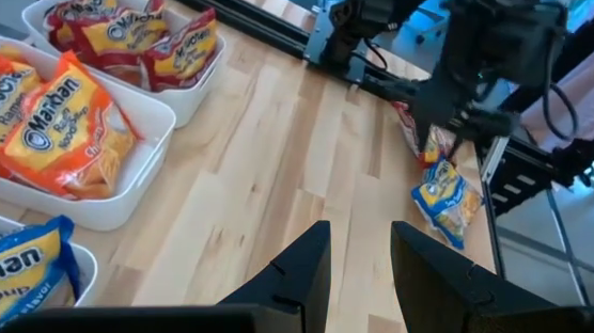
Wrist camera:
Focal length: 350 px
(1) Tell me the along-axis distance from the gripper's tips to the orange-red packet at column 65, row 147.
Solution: 20.8 centimetres
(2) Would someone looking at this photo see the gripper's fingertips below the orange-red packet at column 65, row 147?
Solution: yes
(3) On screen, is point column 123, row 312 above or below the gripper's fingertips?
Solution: below
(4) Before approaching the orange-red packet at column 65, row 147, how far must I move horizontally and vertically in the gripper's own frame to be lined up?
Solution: left by 25.4 centimetres and down by 2.7 centimetres
